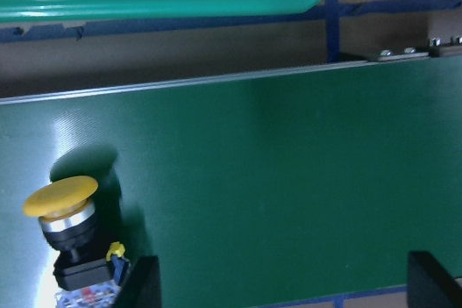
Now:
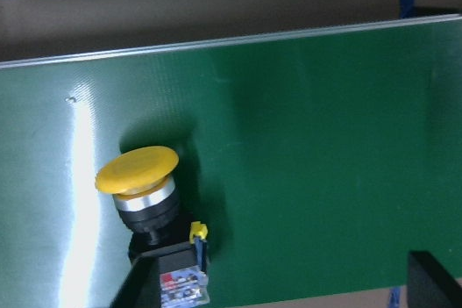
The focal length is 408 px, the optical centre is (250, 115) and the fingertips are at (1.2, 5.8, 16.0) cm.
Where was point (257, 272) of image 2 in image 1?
[175, 287]
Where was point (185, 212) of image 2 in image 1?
[105, 234]
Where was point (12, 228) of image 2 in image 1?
out of view
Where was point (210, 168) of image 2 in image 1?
[130, 194]
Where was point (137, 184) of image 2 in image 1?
[55, 208]
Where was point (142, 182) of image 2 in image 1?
[60, 206]
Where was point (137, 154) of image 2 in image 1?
[61, 183]
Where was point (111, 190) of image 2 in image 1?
[34, 214]
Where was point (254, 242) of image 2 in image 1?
[171, 260]
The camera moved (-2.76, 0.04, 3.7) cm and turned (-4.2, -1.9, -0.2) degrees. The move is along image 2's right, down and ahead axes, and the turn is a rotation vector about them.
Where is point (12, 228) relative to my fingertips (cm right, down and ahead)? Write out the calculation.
In image 1: out of view, so can't triangulate
Depth by eye ≈ 21.1 cm
Right of the camera = (x - centre x) · depth / focal length = (12 - 250) · 21.1 / 408 = -12.3 cm
Down from the camera = (y - centre y) · depth / focal length = (228 - 115) · 21.1 / 408 = 5.8 cm
From the fingertips = (right, down, depth) - fingertips = (-12.3, 5.8, 21.1) - (1.2, 5.8, 16.0) = (-13.5, 0.0, 5.1) cm
Is that point where the fingertips would close? no
